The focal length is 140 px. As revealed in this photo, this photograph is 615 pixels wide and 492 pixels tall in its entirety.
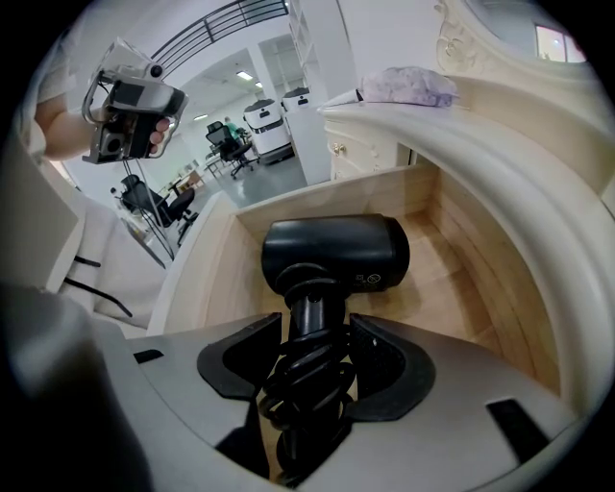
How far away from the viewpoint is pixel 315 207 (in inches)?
6.36

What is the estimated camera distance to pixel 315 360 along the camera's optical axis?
0.258 feet

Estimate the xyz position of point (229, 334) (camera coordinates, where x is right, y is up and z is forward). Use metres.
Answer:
(-0.046, -0.051, 0.067)

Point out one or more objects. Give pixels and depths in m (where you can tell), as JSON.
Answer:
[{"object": "open drawer", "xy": [452, 258]}, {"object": "black hair dryer", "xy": [336, 253], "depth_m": 0.104}]

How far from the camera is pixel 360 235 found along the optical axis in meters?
0.104

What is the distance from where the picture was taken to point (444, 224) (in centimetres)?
14.7

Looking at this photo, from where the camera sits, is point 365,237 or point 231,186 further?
point 231,186

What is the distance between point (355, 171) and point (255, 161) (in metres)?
2.877

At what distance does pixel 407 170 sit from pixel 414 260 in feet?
0.340

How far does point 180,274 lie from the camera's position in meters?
0.085

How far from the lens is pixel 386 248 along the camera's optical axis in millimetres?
101

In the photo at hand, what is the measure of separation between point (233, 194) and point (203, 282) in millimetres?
2160

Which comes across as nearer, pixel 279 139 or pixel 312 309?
pixel 312 309

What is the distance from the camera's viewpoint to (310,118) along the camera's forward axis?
927 mm

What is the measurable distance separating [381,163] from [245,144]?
9.413 ft

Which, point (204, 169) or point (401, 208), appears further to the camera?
point (204, 169)

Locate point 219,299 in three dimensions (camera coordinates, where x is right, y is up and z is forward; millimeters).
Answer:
(-80, -48, 110)

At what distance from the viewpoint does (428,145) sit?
79 mm
